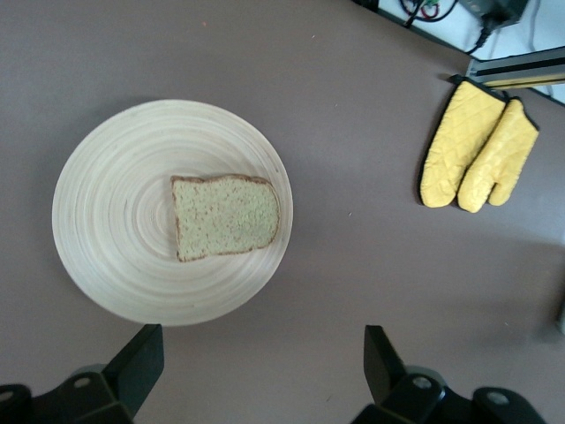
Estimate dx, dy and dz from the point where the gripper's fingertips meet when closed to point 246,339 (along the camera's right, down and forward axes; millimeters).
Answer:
(-54, 145, 407)

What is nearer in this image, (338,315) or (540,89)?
(338,315)

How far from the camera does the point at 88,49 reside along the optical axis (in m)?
0.395

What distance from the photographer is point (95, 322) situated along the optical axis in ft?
1.550

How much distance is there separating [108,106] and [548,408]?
140.5 cm

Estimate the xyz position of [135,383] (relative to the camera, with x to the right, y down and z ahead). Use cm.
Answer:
(-5.4, 6.1, 12.3)

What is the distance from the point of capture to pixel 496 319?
83.2 cm

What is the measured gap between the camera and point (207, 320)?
1.700 feet

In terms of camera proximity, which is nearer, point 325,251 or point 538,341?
point 325,251

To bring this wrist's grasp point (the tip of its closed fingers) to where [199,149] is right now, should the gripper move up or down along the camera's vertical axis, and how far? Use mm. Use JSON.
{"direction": "up", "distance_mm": 149}

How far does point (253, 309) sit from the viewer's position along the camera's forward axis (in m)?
0.564

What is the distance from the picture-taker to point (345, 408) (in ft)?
2.303

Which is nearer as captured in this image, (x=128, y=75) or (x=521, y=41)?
(x=128, y=75)

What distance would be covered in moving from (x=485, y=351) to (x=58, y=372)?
35.57 inches

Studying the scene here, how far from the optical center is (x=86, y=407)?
0.090 m

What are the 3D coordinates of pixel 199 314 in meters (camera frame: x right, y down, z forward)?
(-0.130, 0.150, 0.518)

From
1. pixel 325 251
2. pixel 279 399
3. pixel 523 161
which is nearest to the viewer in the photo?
pixel 325 251

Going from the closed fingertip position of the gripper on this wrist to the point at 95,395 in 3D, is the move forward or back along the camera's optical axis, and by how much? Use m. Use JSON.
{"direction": "back", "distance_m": 0.067}

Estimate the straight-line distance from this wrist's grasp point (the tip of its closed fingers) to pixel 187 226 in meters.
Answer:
0.325

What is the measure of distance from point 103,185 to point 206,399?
387 mm

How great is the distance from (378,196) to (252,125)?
25.7 cm

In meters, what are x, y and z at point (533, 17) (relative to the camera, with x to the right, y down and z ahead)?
(0.464, -0.371, 0.636)

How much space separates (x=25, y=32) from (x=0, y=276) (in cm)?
28.5

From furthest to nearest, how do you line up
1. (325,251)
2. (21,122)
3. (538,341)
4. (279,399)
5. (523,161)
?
(538,341)
(523,161)
(279,399)
(325,251)
(21,122)

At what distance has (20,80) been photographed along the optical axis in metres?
0.378

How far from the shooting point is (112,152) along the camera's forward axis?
40.6 cm

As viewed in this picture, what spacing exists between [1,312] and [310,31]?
1.812 ft
